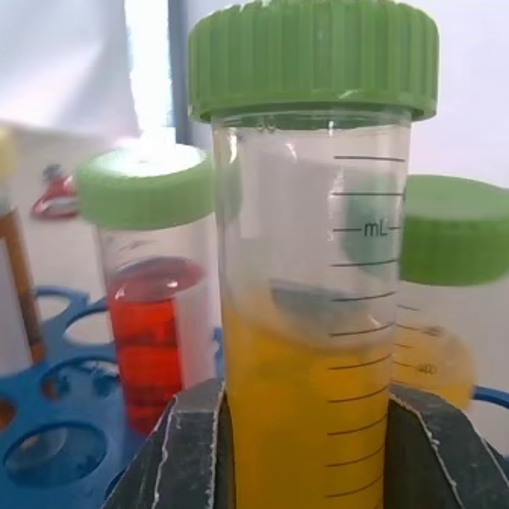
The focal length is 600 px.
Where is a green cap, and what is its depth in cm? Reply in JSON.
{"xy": [309, 49], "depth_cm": 6.6}
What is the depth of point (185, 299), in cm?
16.1
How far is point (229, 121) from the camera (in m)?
0.074
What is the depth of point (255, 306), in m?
0.078
